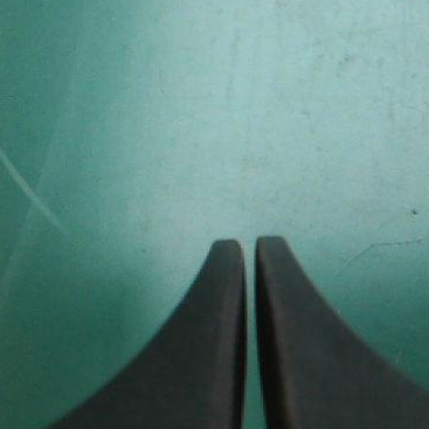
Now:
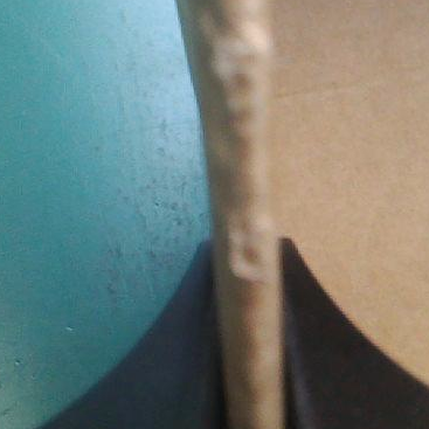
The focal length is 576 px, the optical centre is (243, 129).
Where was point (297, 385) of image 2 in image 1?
on the gripper
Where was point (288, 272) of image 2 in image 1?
on the gripper
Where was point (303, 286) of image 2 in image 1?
on the gripper
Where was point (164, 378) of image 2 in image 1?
on the gripper
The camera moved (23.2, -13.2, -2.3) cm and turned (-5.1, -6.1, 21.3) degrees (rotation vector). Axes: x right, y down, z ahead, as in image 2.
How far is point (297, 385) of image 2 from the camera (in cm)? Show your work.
Same point in image 1: it moves with the camera, so can't triangulate
Depth ≈ 6.9 cm
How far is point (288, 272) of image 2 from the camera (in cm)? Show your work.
Same point in image 1: it moves with the camera, so can't triangulate
Depth ≈ 9.9 cm
